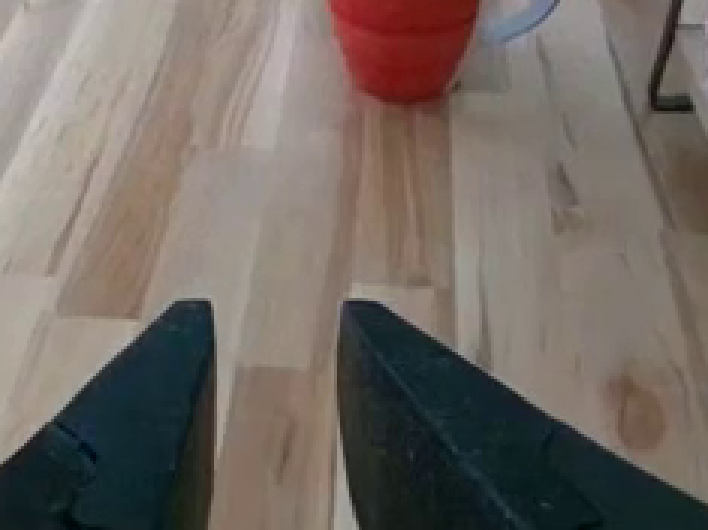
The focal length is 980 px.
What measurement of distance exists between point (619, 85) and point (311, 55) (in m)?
0.166

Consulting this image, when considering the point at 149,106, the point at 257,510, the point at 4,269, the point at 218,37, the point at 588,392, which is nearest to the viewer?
the point at 257,510

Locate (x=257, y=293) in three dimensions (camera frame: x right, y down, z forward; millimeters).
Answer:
(-43, 12, 427)

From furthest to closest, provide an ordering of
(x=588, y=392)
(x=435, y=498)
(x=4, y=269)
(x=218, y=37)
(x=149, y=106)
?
(x=218, y=37)
(x=149, y=106)
(x=4, y=269)
(x=588, y=392)
(x=435, y=498)

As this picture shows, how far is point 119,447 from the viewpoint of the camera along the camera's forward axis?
0.229ft

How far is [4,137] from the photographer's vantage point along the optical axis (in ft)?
1.634

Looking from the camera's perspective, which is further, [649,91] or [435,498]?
[649,91]

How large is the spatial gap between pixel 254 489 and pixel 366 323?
273mm

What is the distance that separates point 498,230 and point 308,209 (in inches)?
3.42

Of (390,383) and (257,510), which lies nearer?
(390,383)

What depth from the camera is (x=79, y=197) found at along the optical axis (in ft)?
1.533

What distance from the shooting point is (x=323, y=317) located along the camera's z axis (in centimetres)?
41.8

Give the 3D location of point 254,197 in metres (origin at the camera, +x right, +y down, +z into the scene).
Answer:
(-0.049, -0.033, 0.471)

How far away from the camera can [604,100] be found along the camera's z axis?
0.529m

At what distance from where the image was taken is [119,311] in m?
0.416

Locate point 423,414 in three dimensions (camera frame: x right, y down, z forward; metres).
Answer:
(0.005, 0.012, 0.080)

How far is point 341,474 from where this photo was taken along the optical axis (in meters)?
0.367

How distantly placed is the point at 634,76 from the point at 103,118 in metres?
0.286

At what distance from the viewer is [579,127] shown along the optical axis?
51.2 cm

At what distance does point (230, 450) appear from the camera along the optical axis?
37.1 cm

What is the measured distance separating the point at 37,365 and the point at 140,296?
0.178ft

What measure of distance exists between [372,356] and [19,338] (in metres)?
0.344
